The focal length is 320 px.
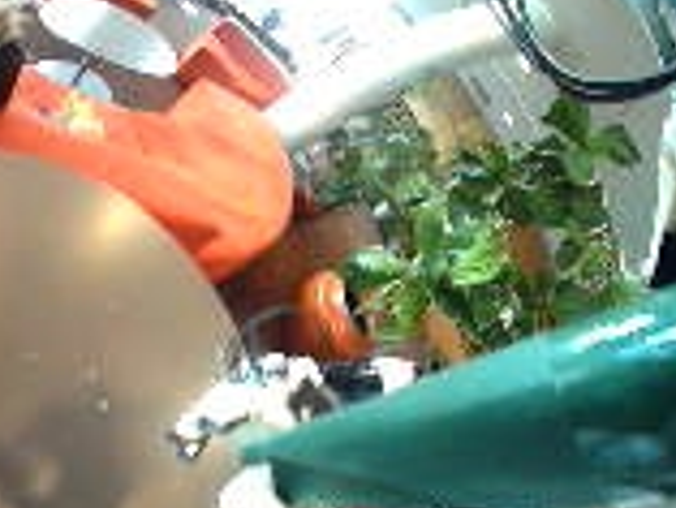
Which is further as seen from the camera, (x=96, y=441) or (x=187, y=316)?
(x=187, y=316)

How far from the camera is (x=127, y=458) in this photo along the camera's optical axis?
31.6cm

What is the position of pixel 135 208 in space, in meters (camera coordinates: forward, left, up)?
(0.598, 0.380, 0.118)

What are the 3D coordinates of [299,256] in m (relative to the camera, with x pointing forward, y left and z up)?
(3.068, 0.350, -0.013)

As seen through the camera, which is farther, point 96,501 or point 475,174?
point 475,174

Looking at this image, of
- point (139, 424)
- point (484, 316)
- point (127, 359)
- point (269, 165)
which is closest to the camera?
point (139, 424)

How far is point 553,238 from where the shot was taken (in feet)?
16.493

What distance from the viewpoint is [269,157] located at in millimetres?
2424

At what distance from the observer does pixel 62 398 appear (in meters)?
0.299

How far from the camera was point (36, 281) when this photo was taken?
1.170ft

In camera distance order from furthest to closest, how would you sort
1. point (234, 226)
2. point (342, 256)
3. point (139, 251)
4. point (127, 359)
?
1. point (342, 256)
2. point (234, 226)
3. point (139, 251)
4. point (127, 359)

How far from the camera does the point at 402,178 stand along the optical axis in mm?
2232

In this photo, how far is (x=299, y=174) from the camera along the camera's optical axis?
359.8cm

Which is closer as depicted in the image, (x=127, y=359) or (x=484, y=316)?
(x=127, y=359)

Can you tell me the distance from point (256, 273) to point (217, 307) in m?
1.706

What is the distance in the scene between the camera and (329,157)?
13.834 ft

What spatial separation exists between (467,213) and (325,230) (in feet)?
6.876

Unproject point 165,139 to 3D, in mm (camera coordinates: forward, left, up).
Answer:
(1434, 740, 577)

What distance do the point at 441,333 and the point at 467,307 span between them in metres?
3.735

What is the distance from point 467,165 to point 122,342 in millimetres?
2128

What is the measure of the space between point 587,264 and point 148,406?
2.061 meters

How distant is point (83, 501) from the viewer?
0.234m

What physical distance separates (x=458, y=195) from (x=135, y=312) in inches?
80.42
